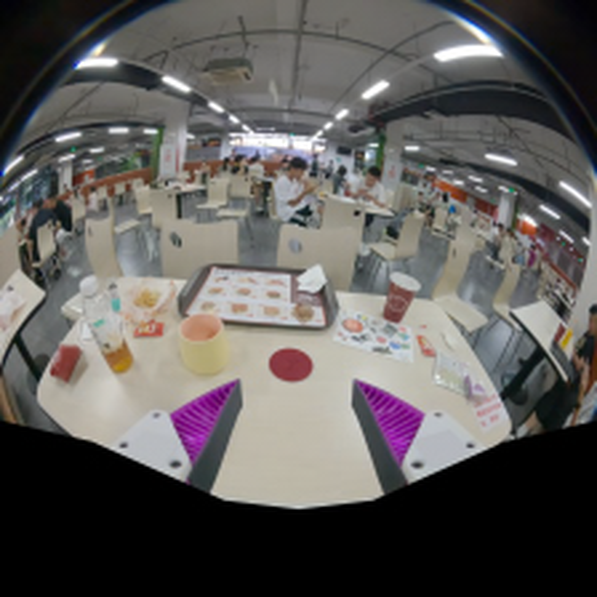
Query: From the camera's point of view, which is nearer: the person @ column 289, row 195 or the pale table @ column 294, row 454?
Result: the pale table
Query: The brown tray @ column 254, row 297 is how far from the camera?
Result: 64.5 cm
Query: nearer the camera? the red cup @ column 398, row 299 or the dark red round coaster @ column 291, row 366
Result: the dark red round coaster
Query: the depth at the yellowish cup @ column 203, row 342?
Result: 37.3 cm
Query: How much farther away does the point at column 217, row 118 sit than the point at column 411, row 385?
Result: 523.9 cm
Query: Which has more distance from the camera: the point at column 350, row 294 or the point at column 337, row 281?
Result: the point at column 337, row 281
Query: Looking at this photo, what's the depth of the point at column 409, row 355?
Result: 52.0 cm
